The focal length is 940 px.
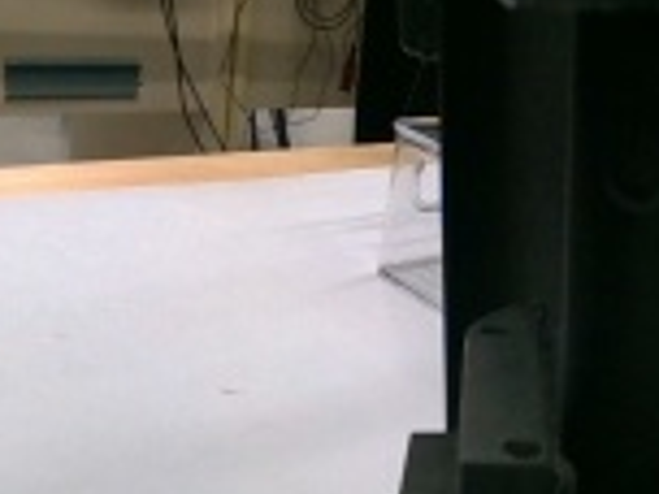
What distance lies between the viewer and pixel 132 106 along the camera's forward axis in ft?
5.53

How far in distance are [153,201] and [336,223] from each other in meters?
0.09

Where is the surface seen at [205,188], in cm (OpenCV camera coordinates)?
(-6.4, -3.1, 53.7)

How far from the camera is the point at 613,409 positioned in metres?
0.07

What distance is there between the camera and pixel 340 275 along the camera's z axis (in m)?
0.45

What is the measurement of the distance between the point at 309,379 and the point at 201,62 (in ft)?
4.66

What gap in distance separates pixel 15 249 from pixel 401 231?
165 mm

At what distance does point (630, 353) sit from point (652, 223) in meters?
0.01

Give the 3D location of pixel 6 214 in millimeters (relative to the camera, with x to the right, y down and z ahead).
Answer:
(-144, -13, 466)

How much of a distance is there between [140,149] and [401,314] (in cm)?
137.0

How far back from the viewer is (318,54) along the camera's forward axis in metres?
1.84

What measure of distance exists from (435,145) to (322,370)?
0.382 feet

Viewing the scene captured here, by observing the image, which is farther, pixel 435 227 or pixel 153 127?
pixel 153 127

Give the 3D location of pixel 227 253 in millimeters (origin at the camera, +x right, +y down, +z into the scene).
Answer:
(-45, 4, 456)

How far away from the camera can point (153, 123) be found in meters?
1.72

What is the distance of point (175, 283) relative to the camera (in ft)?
1.38

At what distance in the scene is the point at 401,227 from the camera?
1.441 ft

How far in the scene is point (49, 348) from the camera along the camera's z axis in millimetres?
357

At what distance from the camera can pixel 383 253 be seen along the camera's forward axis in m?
0.45
